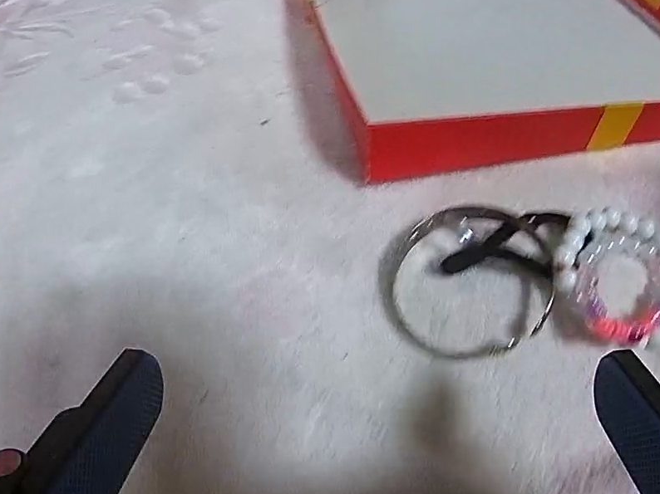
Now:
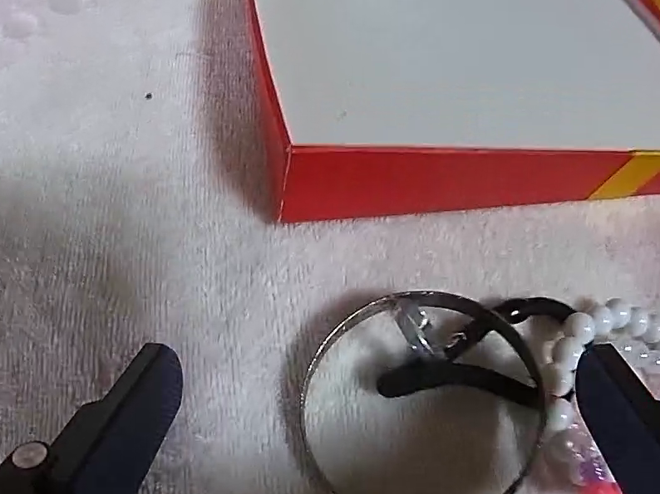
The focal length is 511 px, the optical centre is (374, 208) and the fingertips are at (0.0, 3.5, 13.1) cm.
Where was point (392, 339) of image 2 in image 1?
[449, 242]
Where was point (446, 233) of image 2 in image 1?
[483, 178]
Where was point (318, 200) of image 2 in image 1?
[393, 163]
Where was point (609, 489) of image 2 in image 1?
[611, 325]
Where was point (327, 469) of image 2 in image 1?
[411, 324]
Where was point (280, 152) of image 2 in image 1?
[363, 132]
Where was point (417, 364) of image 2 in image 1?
[464, 252]
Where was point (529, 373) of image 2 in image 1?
[544, 255]
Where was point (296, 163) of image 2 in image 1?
[374, 136]
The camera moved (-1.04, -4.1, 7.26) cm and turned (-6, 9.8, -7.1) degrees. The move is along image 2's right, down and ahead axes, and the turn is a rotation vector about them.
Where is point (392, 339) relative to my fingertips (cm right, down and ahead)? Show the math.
In image 1: (449, 242)
Lens distortion: small
Corrected for the turn = (449, 242) rotated by (6, -9.8, 7.1) degrees = (360, 192)
Parallax in y = 192 - 339 = -147 px
Pixels from centre = 192 - 208 = -16 px
Depth = (focal length · move down - pixels from centre · move ahead) / parallax = (511 · (-4.1) - (-16) · 7.26) / (-147) = (-2095.1 - (-116.16)) / (-147) = -1978.94 / (-147) = 13.5 cm
Right of the camera = (x - centre x) · depth / focal length = (392 - 374) · 13.5 / 511 = 0.5 cm
Down from the camera = (y - centre y) · depth / focal length = (339 - 208) · 13.5 / 511 = 3.5 cm
Offset = (right, down, depth) - fingertips = (0.5, 3.5, 13.5) - (0.0, 3.5, 13.1) = (0.5, 0.0, 0.4) cm
Between the fingers? yes
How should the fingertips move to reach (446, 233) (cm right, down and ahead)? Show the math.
In image 1: (483, 178)
Lens distortion: small
Corrected for the turn = (483, 178) rotated by (6, -9.8, 7.1) degrees = (401, 133)
Parallax in y = 133 - 233 = -100 px
Pixels from centre = 133 - 208 = -75 px
Depth = (focal length · move down - pixels from centre · move ahead) / parallax = (511 · (-4.1) - (-75) · 7.26) / (-100) = (-2095.1 - (-544.5)) / (-100) = -1550.6 / (-100) = 15.5 cm
Right of the camera = (x - centre x) · depth / focal length = (446 - 374) · 15.5 / 511 = 2.2 cm
Down from the camera = (y - centre y) · depth / focal length = (233 - 208) · 15.5 / 511 = 0.8 cm
Offset = (right, down, depth) - fingertips = (2.2, 0.8, 15.5) - (0.0, 3.5, 13.1) = (2.2, -2.7, 2.4) cm
Between the fingers? no
